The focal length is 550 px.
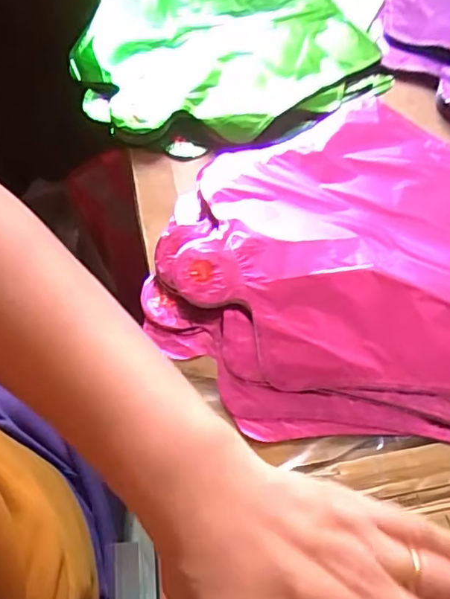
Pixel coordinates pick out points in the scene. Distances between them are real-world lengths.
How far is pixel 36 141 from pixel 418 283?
708 millimetres

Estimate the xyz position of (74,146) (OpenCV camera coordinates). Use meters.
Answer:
(-0.241, -0.241, 0.875)

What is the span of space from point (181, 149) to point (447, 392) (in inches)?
9.62

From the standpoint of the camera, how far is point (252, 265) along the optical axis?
335mm

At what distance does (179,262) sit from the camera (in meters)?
0.332

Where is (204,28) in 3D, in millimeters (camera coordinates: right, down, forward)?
(-18, -225, 473)

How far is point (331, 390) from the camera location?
0.316 metres

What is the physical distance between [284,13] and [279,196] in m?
0.213

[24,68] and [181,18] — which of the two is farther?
[24,68]

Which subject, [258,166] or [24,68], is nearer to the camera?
[258,166]

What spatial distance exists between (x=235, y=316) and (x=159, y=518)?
0.146 m

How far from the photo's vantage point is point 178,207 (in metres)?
0.379

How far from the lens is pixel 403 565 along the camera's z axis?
0.712 ft

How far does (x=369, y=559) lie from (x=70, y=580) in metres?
0.213

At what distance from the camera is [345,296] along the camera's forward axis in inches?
13.19

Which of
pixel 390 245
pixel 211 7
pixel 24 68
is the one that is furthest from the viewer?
pixel 24 68

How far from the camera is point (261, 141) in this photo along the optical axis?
0.406 m

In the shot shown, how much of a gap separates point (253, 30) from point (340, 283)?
0.251 meters

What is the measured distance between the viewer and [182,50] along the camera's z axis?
0.449 metres

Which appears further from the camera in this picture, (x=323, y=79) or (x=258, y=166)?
(x=323, y=79)

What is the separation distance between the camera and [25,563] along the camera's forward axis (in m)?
0.311

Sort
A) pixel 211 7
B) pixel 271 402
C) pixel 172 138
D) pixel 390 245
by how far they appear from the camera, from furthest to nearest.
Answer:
pixel 211 7 > pixel 172 138 > pixel 390 245 > pixel 271 402

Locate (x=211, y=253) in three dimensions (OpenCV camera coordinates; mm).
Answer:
(-9, -27, 337)
